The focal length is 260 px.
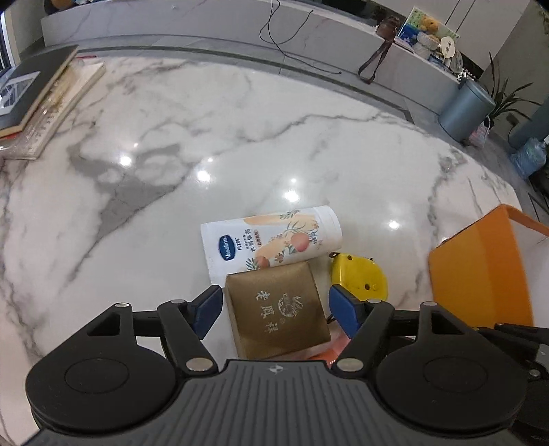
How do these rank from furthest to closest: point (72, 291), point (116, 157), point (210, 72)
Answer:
point (210, 72) → point (116, 157) → point (72, 291)

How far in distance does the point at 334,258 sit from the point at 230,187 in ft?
0.384

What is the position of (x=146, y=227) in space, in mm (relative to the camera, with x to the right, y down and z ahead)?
(-112, -1, 205)

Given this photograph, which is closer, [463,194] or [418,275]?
[418,275]

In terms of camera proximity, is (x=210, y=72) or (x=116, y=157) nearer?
(x=116, y=157)

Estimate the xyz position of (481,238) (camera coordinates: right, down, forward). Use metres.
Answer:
(0.191, 0.009, 0.180)

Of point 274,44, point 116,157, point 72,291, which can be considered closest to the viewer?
point 72,291

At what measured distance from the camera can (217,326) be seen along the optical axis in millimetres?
182

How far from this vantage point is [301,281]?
0.547ft

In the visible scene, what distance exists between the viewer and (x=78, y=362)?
4.8 cm

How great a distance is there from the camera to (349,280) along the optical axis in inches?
7.96

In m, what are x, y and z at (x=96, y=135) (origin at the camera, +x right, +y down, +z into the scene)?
(-0.212, -0.111, 0.237)

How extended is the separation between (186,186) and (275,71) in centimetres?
117.0

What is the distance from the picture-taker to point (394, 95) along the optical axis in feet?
4.349

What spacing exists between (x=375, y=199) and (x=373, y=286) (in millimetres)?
116

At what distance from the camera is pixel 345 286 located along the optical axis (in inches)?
7.86

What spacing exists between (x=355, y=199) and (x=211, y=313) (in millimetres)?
208

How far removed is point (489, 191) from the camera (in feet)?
1.257

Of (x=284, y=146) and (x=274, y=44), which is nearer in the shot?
(x=284, y=146)

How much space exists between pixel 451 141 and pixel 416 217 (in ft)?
4.803

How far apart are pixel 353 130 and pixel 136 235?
303 millimetres

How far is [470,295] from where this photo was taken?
183 millimetres

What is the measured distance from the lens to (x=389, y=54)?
114.8cm
